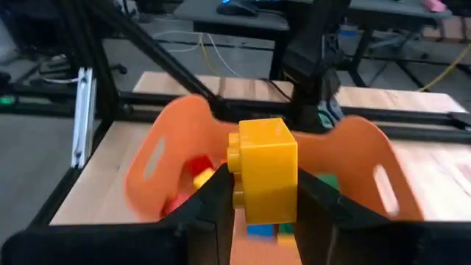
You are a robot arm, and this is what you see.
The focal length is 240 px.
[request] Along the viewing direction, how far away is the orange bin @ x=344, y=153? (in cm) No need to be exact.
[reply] about 33 cm
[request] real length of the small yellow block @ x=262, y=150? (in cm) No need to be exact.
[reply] about 4 cm
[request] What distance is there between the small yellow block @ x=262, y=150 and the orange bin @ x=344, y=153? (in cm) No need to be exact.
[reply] about 28 cm
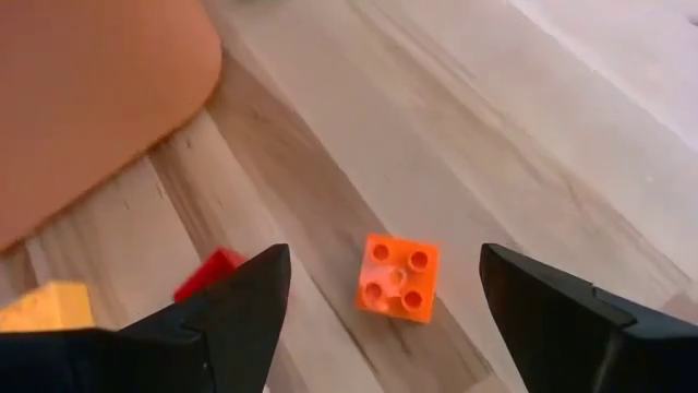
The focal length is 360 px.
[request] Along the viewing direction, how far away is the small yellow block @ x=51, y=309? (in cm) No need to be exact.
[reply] about 17 cm
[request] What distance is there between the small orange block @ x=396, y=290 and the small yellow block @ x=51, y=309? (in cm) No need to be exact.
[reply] about 17 cm
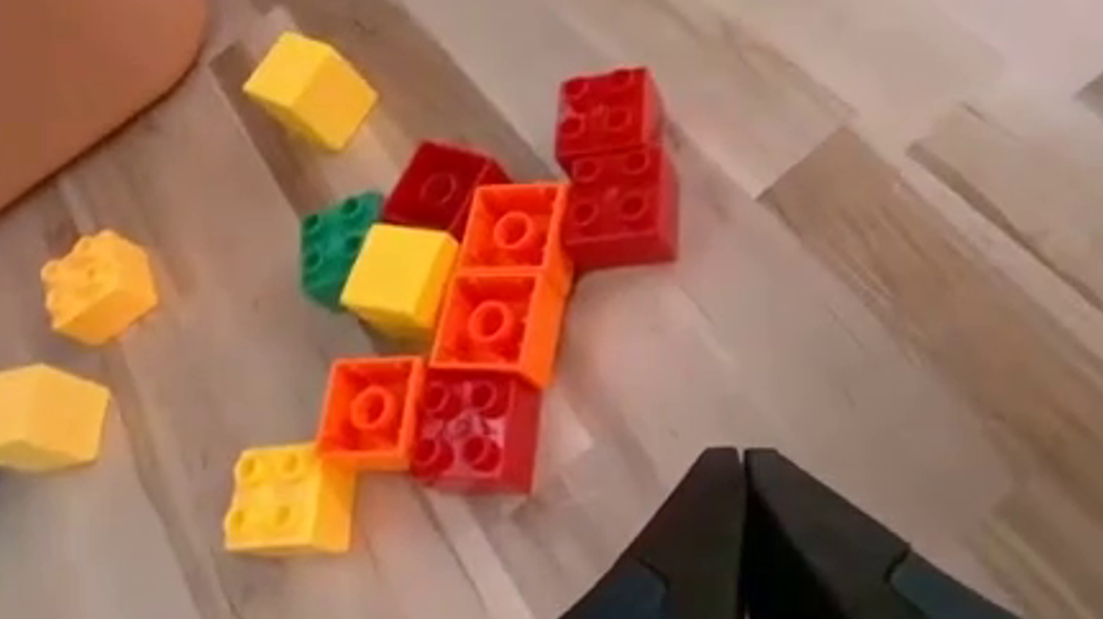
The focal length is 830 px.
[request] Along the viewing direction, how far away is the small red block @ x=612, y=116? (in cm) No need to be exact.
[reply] about 27 cm
